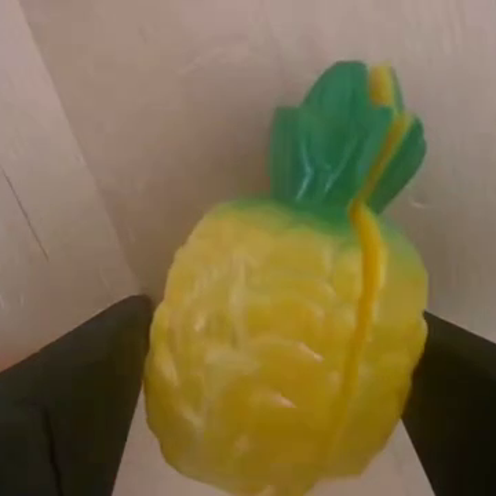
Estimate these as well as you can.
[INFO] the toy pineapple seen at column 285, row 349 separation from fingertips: 4.0 cm
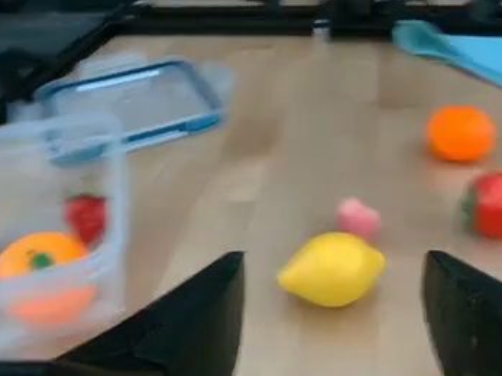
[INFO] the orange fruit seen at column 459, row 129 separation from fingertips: 31.3 cm
